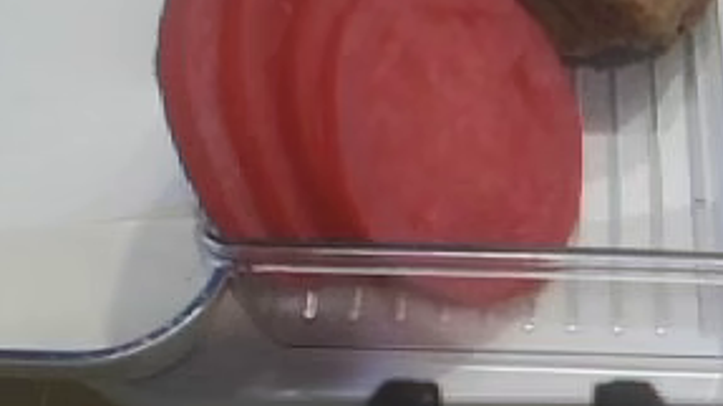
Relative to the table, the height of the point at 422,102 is 2 inches.
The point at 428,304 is 1 inch above the table.
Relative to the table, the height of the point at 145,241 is 0 inches.
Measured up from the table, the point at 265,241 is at 2 inches.
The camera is 10 inches above the table.
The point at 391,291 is 1 inch above the table.
